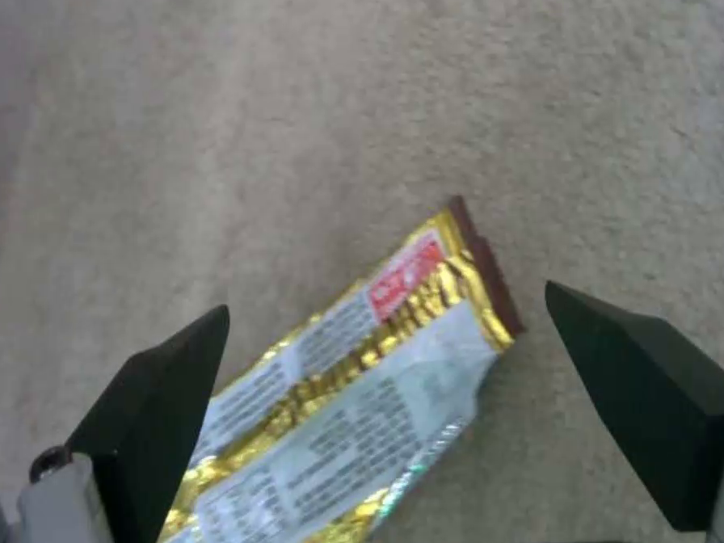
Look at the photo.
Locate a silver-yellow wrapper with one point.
348,380

